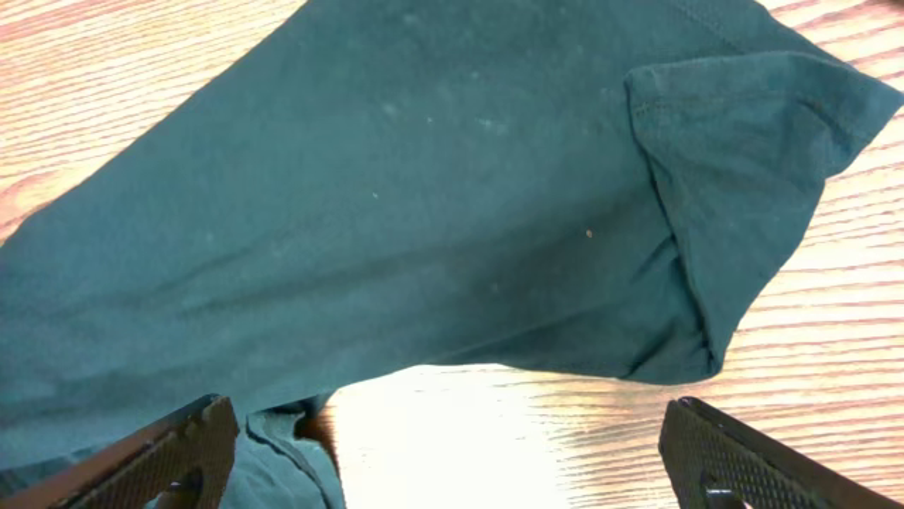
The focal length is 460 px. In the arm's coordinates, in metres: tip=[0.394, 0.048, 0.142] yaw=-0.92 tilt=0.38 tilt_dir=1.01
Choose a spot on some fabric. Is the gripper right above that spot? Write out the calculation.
Fabric: pixel (472, 181)
Going straight down, the gripper lands at: (488, 297)
Offset right in the picture ≈ -0.010 m
Offset up in the picture ≈ 0.061 m
Picture right, in the arm's axes = (cos(yaw), sin(yaw)) = (cos(-0.92), sin(-0.92)) = (0.606, -0.796)
Picture up, in the arm's axes = (-sin(yaw), cos(yaw)) = (0.796, 0.606)
Move = offset right · picture right + offset up · picture up = -0.010 · (0.606, -0.796) + 0.061 · (0.796, 0.606) = (0.042, 0.045) m
Goal = tip + move = (0.394, 0.048) + (0.042, 0.045) = (0.436, 0.093) m
Distance to move = √(0.042² + 0.045²) = 0.062 m
Lined up (within 0.02 m)? 0.062 ≥ 0.02, so no
